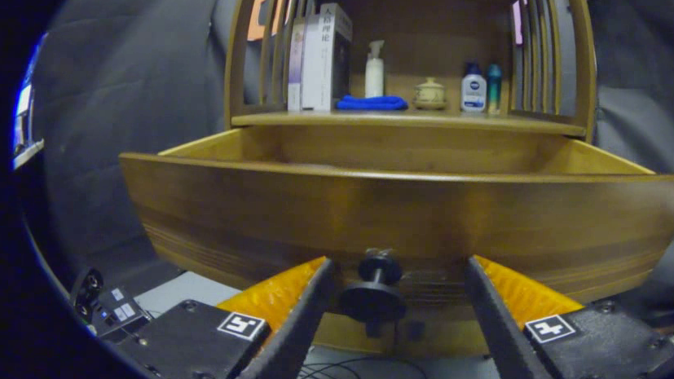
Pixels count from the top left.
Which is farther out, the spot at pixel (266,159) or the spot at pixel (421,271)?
Probably the spot at pixel (266,159).
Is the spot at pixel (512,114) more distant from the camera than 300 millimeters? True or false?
true
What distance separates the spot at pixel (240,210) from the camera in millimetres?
That's 169 millimeters.
